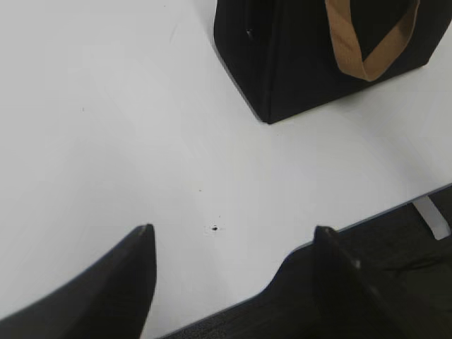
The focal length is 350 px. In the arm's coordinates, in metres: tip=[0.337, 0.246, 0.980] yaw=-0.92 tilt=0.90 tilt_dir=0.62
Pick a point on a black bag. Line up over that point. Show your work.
Black bag: at (296, 63)
Going straight down, the gripper lands at: (220, 324)
Offset right in the picture: about 0.072 m
Offset up in the picture: about 0.238 m
Picture right, in the arm's axes = (cos(yaw), sin(yaw)) = (cos(-0.92), sin(-0.92)) = (0.606, -0.796)
Picture up, in the arm's axes = (-sin(yaw), cos(yaw)) = (0.796, 0.606)
Move = offset right * picture right + offset up * picture up = 0.072 * (0.606, -0.796) + 0.238 * (0.796, 0.606) = (0.233, 0.087) m
Goal = tip + move = (0.337, 0.246) + (0.233, 0.087) = (0.570, 0.333) m
Length of the move = sqrt(0.233^2 + 0.087^2) = 0.249 m
Already lined up (within 0.02 m)? 0.249 >= 0.02, so no
